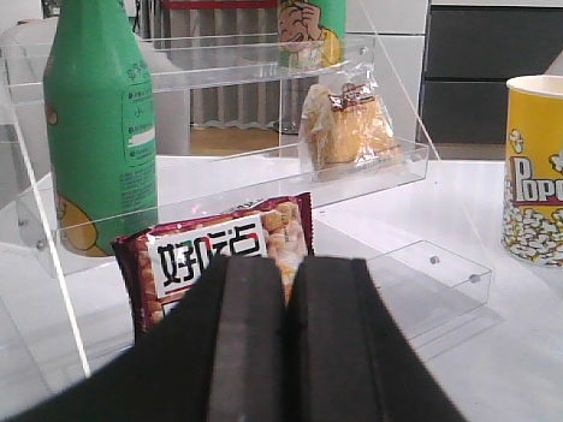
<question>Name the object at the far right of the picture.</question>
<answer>A yellow popcorn cup</answer>
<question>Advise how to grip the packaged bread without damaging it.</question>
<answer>Gently, without squeezing hard</answer>
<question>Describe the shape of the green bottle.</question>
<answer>It is a cylinder that narrows toward the top.</answer>
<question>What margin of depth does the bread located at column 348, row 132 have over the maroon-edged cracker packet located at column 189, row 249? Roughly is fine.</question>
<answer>Around 13 centimeters.</answer>
